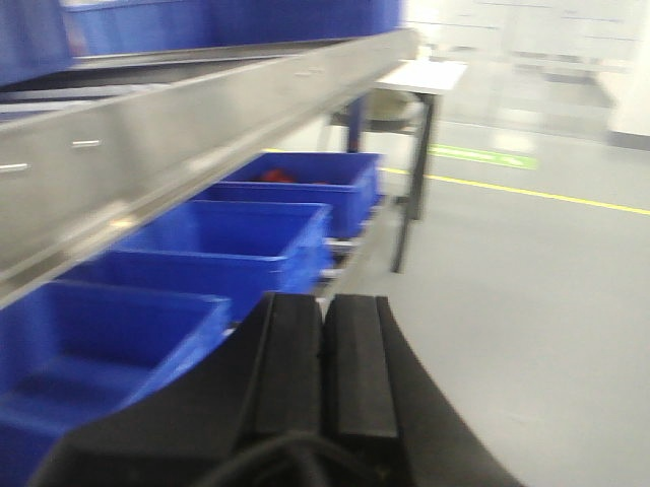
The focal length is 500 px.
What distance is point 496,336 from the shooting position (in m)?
1.615

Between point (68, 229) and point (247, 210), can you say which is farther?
point (247, 210)

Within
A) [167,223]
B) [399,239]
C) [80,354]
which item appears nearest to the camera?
[80,354]

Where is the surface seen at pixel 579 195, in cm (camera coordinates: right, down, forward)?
(146.7, -13.1, 281.1)

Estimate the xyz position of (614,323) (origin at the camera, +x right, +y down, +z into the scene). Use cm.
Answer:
(100.9, 35.2, 170.3)

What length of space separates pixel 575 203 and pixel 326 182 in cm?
165.3

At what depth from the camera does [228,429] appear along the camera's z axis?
0.227 ft

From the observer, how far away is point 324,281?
1.225m

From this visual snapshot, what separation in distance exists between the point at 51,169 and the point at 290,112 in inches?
15.64

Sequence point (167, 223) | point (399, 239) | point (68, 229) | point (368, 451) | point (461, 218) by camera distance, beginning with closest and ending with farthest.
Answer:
point (368, 451), point (68, 229), point (167, 223), point (399, 239), point (461, 218)

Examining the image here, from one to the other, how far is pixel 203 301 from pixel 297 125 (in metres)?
0.368

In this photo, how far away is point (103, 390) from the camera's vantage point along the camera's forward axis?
95.9cm

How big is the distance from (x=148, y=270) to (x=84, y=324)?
0.539 ft

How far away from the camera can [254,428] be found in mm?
73

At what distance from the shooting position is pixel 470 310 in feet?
5.701

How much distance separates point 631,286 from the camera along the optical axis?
1.928m

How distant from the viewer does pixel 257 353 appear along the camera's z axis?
0.304 ft

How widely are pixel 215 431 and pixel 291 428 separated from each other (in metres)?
0.012

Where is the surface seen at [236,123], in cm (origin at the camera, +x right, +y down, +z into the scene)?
(-8.9, -10.8, 56.7)

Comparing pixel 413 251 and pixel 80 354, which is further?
pixel 413 251

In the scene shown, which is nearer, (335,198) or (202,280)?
(202,280)

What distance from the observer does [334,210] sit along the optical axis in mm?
1406

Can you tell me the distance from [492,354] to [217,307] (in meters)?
1.015
